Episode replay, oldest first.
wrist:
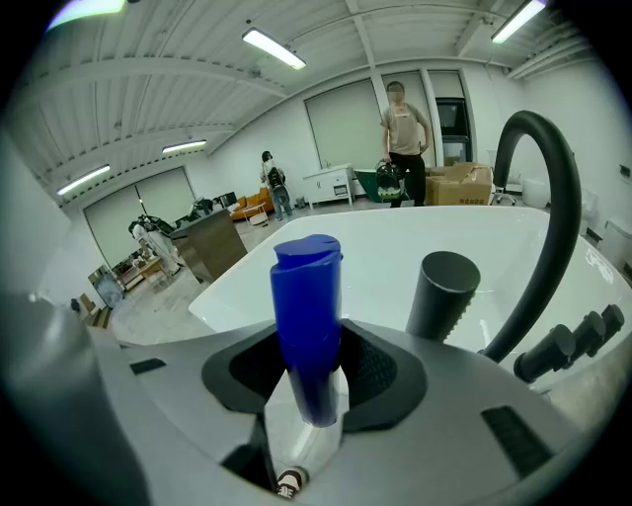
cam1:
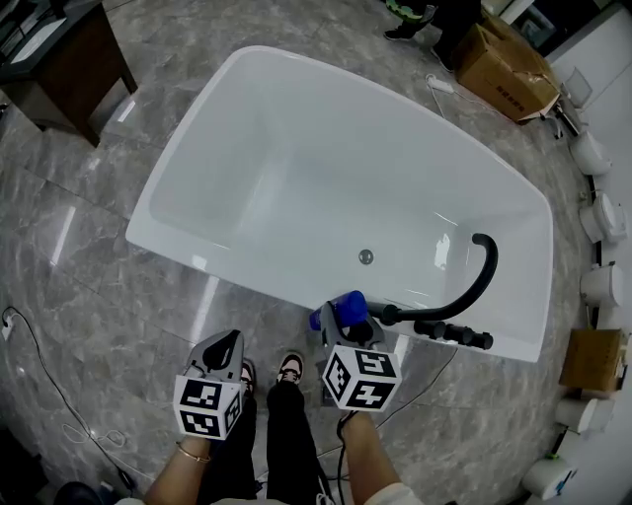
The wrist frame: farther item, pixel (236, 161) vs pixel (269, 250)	Pixel (236, 161).
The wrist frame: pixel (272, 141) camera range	3.4 m.
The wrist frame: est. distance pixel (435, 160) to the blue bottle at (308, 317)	3.9 m.
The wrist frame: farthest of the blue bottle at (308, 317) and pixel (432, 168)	Pixel (432, 168).
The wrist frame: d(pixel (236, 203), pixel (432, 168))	5.6 m.
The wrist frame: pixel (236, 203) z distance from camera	4.9 m.
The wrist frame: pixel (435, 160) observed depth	2.4 m.
